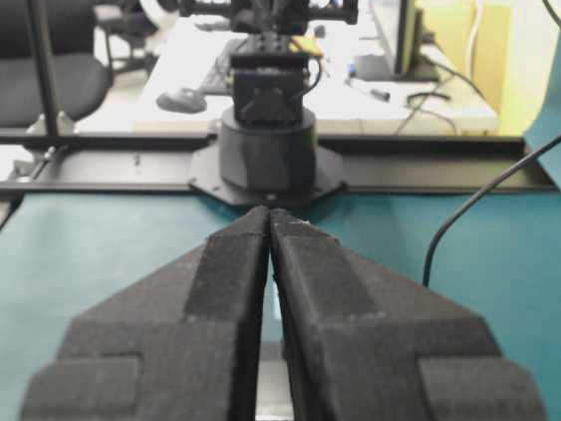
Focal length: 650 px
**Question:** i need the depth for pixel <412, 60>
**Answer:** 142.8 cm

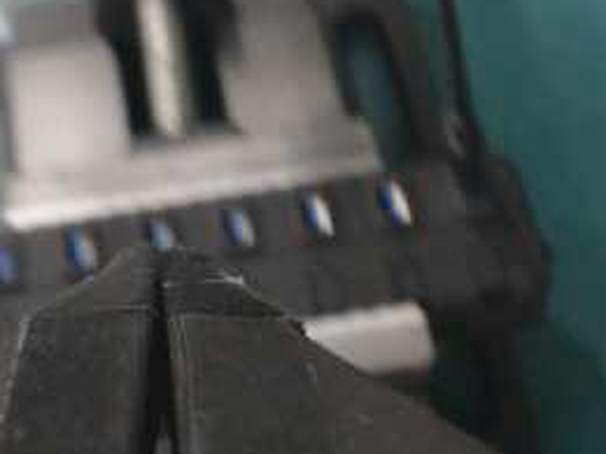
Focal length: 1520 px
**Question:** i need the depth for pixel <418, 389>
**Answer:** 38.1 cm

